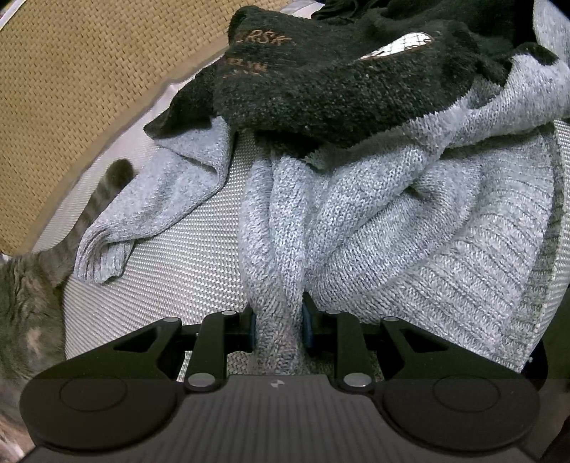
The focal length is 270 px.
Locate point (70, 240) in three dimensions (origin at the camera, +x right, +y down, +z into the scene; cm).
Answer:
(-31.0, 0.0, 30.0)

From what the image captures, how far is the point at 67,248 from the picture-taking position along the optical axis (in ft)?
0.972

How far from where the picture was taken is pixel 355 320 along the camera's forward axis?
0.333 ft

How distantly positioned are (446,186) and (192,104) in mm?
284

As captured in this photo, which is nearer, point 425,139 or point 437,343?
point 437,343

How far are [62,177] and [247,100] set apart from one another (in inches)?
22.79

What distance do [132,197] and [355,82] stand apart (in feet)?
0.873

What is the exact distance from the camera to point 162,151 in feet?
1.085

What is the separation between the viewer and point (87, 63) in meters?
0.327

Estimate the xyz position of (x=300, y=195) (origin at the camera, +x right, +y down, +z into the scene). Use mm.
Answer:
(12, -28, 168)

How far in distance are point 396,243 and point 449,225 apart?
0.132 ft

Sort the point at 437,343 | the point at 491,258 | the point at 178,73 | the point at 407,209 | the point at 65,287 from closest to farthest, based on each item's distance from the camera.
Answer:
the point at 437,343, the point at 491,258, the point at 407,209, the point at 65,287, the point at 178,73

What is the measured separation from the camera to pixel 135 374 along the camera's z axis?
2.36 inches

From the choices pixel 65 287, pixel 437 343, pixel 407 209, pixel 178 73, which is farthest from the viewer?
pixel 178 73

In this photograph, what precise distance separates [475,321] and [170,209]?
0.966 ft

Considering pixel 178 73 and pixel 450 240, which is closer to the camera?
pixel 450 240

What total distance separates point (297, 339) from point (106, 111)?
56.4 cm

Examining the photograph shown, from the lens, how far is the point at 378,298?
0.500 feet

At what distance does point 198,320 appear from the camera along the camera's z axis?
0.683ft

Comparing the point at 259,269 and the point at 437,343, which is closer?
the point at 437,343

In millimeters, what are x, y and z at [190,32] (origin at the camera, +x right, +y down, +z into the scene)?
(-175, -396, 373)

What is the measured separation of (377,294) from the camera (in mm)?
154

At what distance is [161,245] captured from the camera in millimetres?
264
